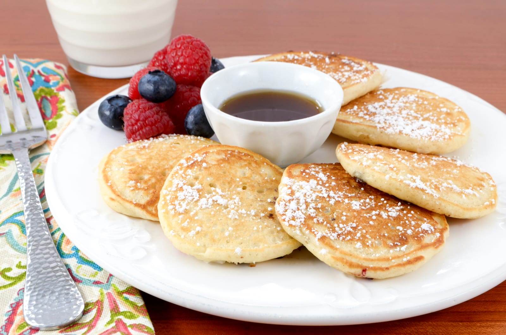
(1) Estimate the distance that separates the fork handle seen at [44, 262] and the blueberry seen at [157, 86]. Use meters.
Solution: Best guess: 0.113 m.
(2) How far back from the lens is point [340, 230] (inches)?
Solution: Roughly 12.0 in from the viewpoint.
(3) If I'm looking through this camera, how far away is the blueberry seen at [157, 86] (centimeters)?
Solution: It's 38.5 cm away.
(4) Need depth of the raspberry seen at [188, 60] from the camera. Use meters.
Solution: I'd estimate 0.397 m.
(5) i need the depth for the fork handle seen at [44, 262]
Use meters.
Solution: It's roughly 0.321 m from the lens.
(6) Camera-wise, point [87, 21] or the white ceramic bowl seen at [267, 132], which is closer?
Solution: The white ceramic bowl seen at [267, 132] is closer to the camera.
